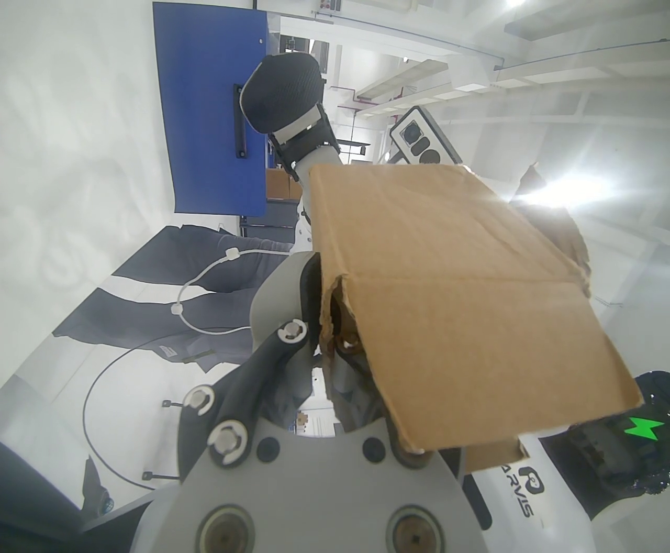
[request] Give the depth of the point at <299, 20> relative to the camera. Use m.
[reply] The depth is 4.602 metres.
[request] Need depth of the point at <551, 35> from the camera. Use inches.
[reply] It's 159.0 inches away.
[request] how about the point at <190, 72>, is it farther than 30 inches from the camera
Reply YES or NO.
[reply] NO
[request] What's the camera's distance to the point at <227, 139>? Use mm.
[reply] It's 522 millimetres away.
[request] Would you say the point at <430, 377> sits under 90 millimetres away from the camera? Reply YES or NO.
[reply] YES
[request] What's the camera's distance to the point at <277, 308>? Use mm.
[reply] Somewhere near 99 millimetres.
